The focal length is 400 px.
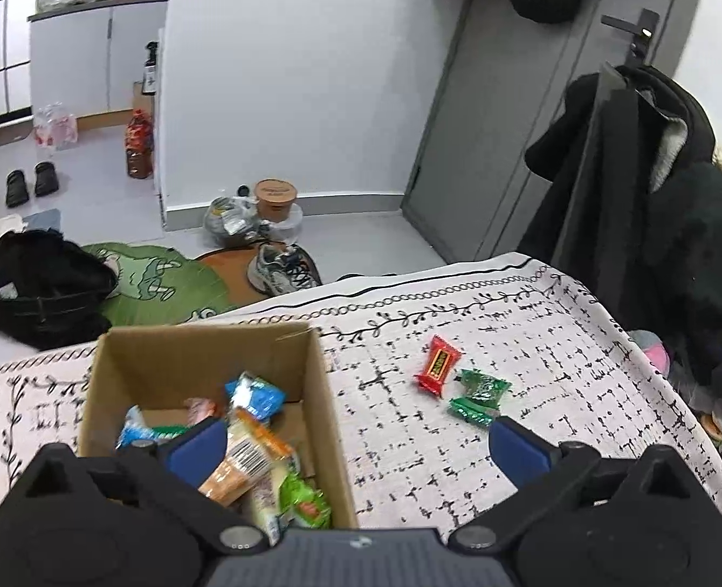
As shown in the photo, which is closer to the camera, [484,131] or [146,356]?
[146,356]

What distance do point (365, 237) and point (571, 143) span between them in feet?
2.983

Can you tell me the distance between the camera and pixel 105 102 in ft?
5.731

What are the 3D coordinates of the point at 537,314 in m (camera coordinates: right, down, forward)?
(0.226, 0.024, 0.477)

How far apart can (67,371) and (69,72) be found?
87.28 inches

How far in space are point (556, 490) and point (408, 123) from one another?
1.488m

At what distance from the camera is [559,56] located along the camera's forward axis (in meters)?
0.866

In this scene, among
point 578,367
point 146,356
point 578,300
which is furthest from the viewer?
point 578,300

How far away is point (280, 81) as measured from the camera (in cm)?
110.5

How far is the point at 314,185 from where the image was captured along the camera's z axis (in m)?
1.423

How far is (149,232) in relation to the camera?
119.7cm

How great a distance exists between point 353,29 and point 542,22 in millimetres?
572

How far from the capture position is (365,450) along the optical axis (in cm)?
31.3

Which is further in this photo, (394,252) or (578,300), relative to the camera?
(394,252)

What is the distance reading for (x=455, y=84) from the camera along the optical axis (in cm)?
125.3

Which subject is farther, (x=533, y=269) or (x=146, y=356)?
(x=533, y=269)

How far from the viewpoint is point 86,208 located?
1233 millimetres

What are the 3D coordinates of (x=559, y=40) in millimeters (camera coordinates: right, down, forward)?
(545, -713, 848)

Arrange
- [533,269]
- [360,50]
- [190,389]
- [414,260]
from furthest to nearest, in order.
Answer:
1. [414,260]
2. [360,50]
3. [533,269]
4. [190,389]

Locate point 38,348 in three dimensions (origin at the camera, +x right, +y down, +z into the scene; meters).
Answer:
(-0.728, 0.107, 0.679)

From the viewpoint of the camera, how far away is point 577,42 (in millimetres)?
804

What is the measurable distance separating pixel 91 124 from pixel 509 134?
2.149 metres

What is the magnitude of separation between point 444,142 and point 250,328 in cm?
130.0
